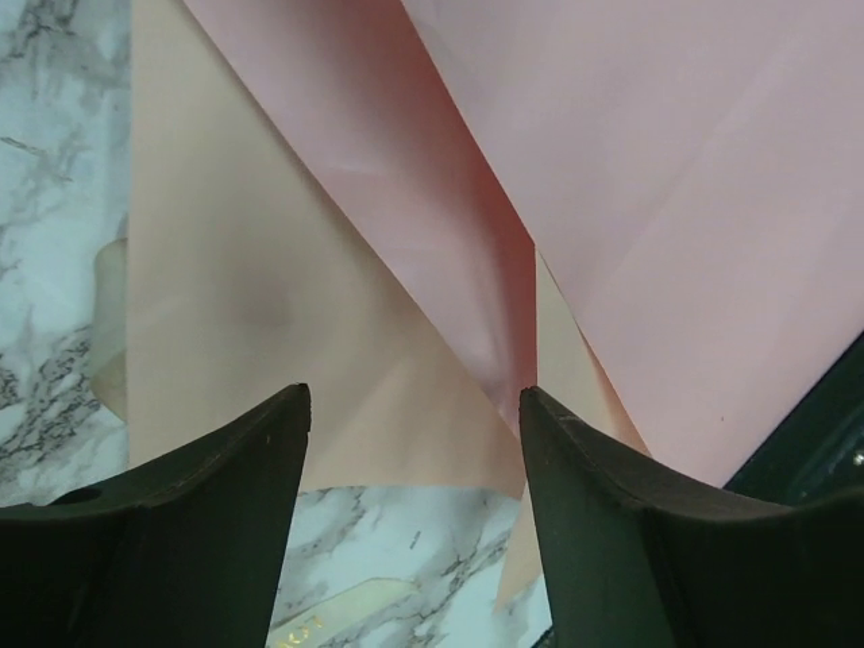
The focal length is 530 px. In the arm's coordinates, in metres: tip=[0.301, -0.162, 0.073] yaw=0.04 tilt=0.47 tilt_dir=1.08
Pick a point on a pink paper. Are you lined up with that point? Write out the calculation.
Pink paper: pixel (340, 73)
Where the gripper would land: (380, 313)
Offset right in the picture: about -0.009 m
Offset up in the picture: about 0.081 m
Picture right, in the arm's axes = (cos(yaw), sin(yaw)) = (cos(0.04), sin(0.04)) = (0.999, 0.040)
Picture up, in the arm's axes = (-sin(yaw), cos(yaw)) = (-0.040, 0.999)
Move = offset right * picture right + offset up * picture up = -0.009 * (0.999, 0.040) + 0.081 * (-0.040, 0.999) = (-0.012, 0.081) m
Goal = tip + move = (0.301, -0.162) + (-0.012, 0.081) = (0.289, -0.081) m
Length of the move = sqrt((-0.012)^2 + 0.081^2) = 0.082 m
Lined up (within 0.02 m)? 0.082 >= 0.02, so no
